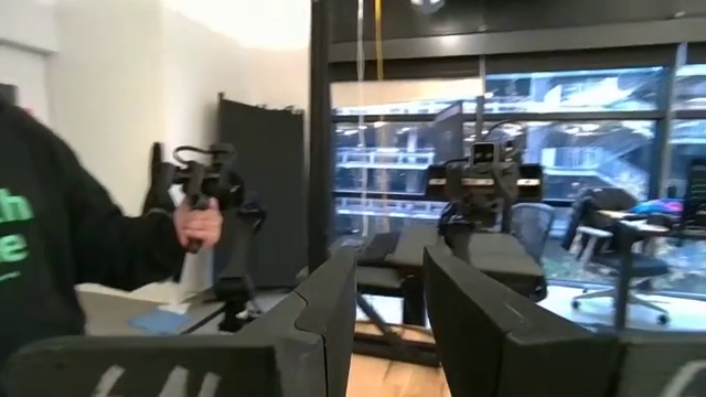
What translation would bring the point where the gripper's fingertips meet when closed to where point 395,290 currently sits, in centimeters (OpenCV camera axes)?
(10.4, 27.9, 105.7)

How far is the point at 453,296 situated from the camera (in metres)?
0.079

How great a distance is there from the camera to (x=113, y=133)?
2.833 metres

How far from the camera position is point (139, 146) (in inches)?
110.20

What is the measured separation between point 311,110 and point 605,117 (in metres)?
3.394

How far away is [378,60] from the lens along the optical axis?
11.687 feet

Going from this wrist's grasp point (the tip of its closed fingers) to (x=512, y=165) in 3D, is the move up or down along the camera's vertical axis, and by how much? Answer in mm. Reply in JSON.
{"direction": "up", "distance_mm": 73}

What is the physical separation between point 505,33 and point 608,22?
2.658ft

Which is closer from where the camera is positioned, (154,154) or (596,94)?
(154,154)

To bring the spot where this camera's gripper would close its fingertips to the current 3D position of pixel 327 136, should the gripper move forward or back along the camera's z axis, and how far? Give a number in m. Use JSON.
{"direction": "forward", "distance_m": 0.720}

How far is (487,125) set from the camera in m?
3.481

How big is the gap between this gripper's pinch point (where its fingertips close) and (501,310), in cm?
4.6

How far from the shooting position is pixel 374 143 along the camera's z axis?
146.53 inches

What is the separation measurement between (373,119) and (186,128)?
1755 millimetres

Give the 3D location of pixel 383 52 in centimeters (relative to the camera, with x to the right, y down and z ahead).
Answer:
(22.5, -144.6, 350.6)

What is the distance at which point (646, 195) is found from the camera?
3.215 m

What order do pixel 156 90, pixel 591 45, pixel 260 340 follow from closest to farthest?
pixel 260 340
pixel 156 90
pixel 591 45

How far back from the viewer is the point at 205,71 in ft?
10.047

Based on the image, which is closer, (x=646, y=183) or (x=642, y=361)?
(x=642, y=361)

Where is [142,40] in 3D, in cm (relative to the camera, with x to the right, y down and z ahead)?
(-165.7, -121.2, 269.4)

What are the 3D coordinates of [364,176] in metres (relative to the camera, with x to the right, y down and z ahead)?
(0.044, -0.237, 3.777)

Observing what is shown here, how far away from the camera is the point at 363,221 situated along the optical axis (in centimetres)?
382.0

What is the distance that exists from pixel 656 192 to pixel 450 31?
7.730 feet

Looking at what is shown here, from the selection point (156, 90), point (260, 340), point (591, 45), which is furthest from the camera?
point (591, 45)

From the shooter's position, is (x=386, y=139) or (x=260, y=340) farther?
(x=386, y=139)

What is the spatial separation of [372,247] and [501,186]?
956mm

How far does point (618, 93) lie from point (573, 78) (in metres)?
0.400
